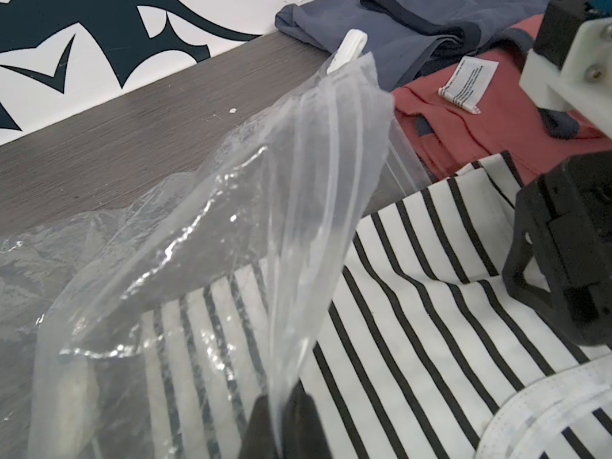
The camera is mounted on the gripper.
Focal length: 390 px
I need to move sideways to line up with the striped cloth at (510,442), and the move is 112 mm right.
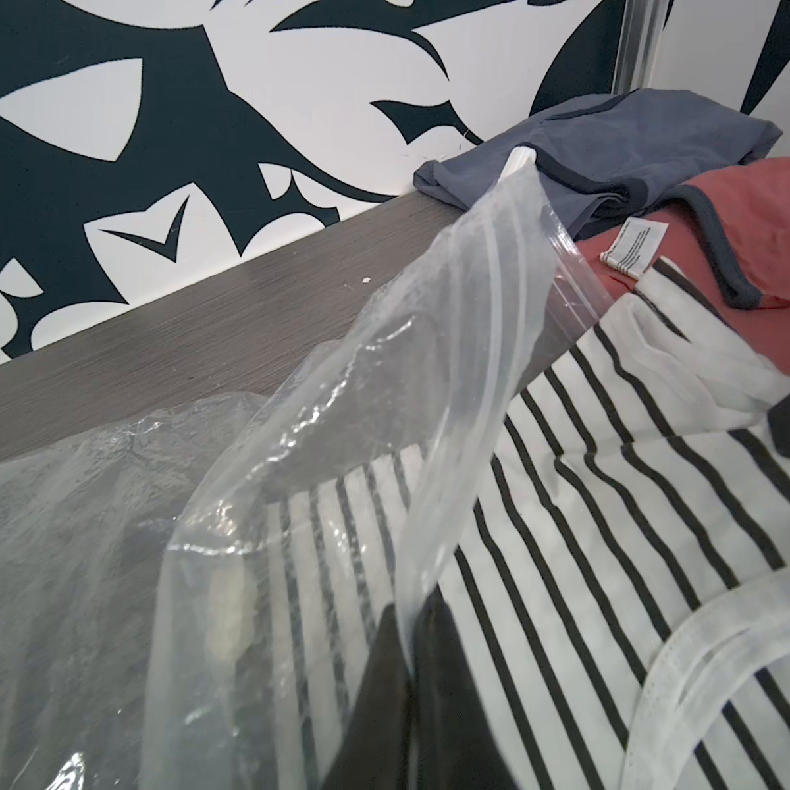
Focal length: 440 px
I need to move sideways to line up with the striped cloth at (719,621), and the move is 95 mm right.
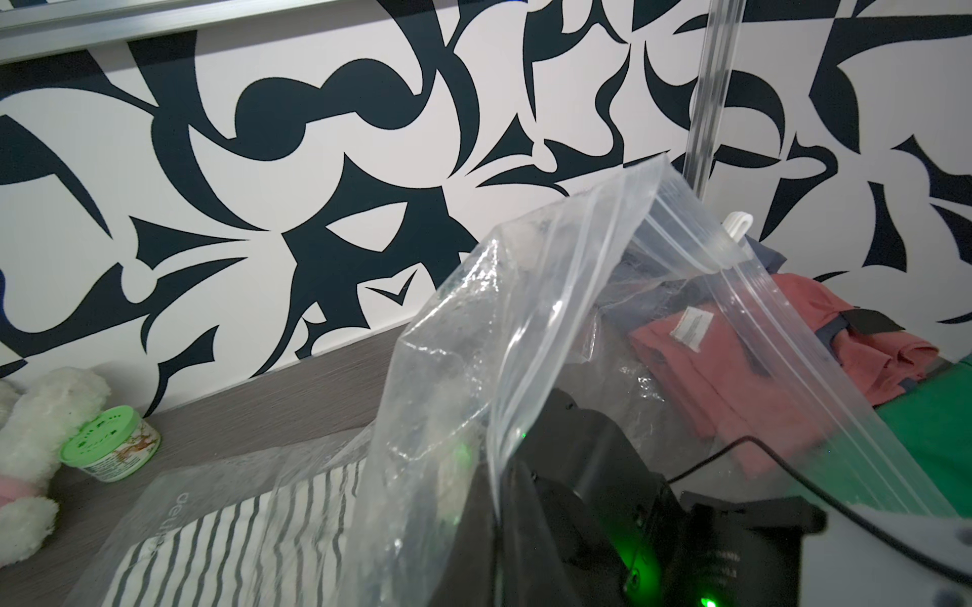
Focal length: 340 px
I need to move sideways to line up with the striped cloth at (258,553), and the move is 221 mm left.
